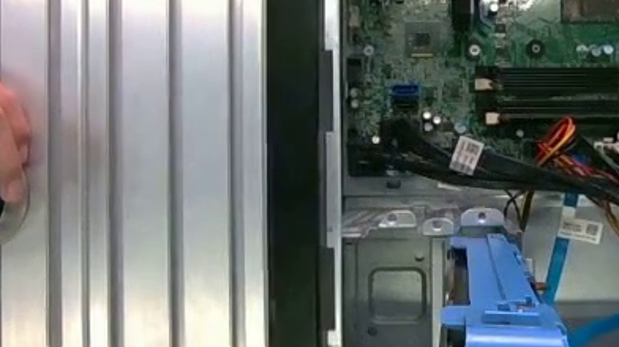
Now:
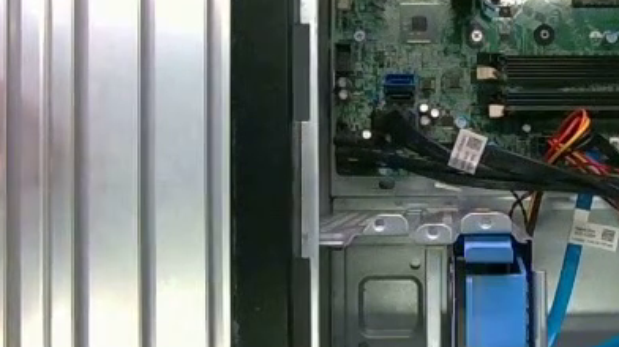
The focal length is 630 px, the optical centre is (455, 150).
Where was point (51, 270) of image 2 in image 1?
[89, 261]
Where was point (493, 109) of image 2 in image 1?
[489, 117]
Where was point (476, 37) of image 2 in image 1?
[473, 51]
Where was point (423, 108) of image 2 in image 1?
[427, 115]
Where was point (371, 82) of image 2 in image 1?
[379, 92]
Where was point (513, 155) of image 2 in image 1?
[507, 159]
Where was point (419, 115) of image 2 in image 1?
[422, 122]
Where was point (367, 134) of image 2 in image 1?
[376, 140]
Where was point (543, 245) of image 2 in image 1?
[534, 238]
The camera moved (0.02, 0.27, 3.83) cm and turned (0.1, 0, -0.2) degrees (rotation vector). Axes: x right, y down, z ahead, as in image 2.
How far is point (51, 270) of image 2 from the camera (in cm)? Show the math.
In image 1: (89, 261)
Lens distortion: too large to triangulate
Depth by eye ≈ 37.2 cm
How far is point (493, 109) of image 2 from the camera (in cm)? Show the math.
In image 1: (489, 117)
Lens distortion: small
Without the rotation = (489, 117) rotated by (-0.1, 0, 0.2) degrees = (489, 118)
Parallax in y = 118 - 109 = 9 px, too small to triangulate
Depth by eye ≈ 33.5 cm
